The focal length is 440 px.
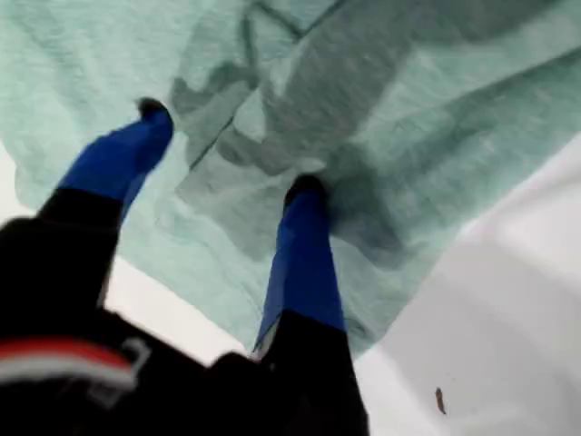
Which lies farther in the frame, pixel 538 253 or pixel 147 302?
pixel 147 302

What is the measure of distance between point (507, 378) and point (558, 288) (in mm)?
37

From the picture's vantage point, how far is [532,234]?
112mm

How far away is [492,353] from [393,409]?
0.049 meters

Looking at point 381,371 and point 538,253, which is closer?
point 538,253

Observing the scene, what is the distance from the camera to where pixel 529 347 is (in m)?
0.129

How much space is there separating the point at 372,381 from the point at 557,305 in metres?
0.071

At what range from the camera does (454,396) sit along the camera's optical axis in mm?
150

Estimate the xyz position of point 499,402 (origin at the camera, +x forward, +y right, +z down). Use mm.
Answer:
(143, 67, 59)

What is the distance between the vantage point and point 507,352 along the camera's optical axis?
0.435 feet

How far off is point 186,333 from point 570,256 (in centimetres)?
17.3

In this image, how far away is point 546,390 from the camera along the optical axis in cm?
13.3

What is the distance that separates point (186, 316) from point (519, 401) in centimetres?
14.4

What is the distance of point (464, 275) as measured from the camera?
0.127 meters

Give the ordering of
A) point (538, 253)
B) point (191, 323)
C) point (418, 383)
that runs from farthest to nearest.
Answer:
point (191, 323) → point (418, 383) → point (538, 253)

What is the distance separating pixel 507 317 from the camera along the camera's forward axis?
0.127 meters

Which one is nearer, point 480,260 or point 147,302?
point 480,260

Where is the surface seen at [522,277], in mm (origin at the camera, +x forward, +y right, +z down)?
(119, 62, 16)

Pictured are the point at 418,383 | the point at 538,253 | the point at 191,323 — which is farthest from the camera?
the point at 191,323

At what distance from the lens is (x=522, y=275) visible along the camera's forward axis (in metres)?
0.119

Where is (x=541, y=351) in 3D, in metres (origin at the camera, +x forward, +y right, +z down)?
(0.127, 0.072, 0.038)

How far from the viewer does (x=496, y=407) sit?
0.144 m
